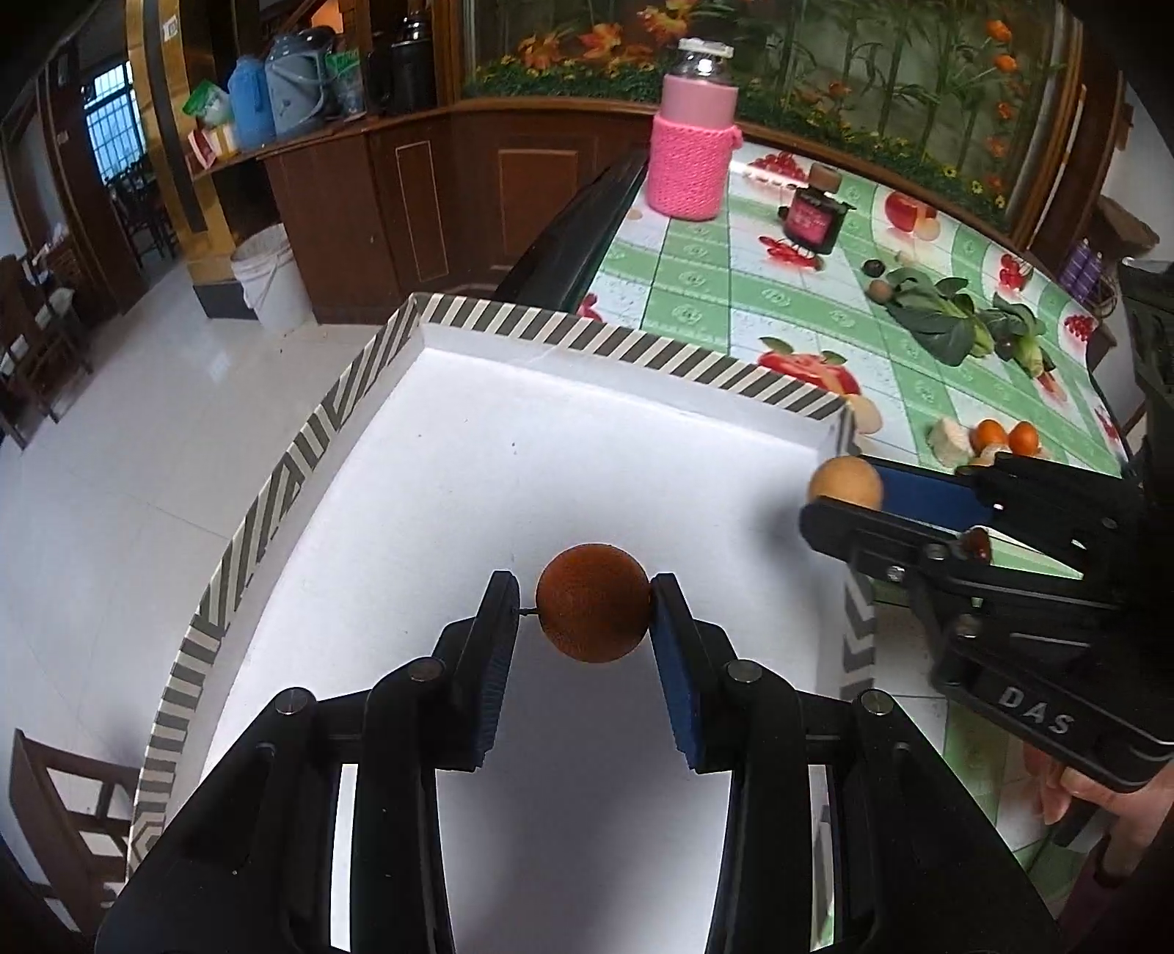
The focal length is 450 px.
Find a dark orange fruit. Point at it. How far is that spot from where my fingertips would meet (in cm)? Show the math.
Where the fingertips would meet: pixel (580, 597), depth ≈ 13.1 cm
Dark orange fruit: pixel (593, 591), depth ≈ 10.5 cm
Forward = object depth − fingertip depth = 10.5 − 13.1 = -2.6 cm
Right of the fingertips ≈ 0.3 cm
Down from the fingertips ≈ -0.8 cm
Total distance = √(forward² + right² + down²) = √((-2.6)² + 0.3² + (-0.8)²) = 2.7 cm
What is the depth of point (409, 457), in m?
0.19
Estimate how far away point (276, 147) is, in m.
0.82
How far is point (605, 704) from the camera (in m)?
0.14
